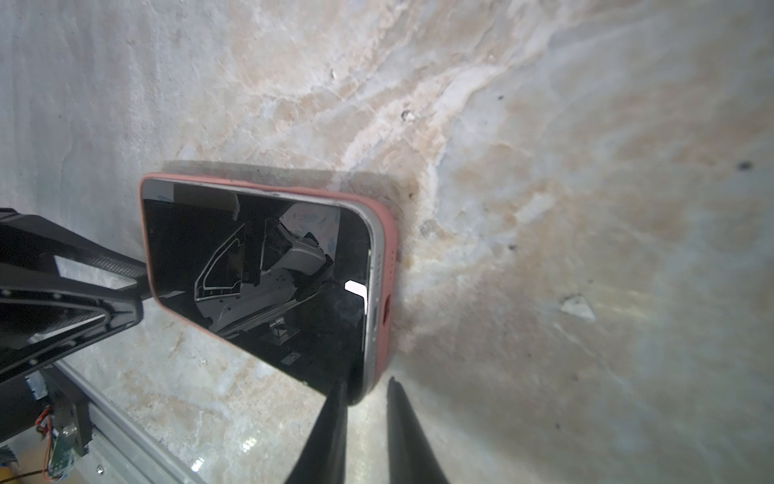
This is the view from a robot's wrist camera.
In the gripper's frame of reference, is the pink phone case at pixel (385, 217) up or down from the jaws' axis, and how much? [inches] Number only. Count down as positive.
-2.1
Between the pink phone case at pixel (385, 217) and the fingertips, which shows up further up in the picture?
the pink phone case at pixel (385, 217)
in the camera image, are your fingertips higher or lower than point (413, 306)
lower
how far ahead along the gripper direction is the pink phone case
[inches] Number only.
1.0
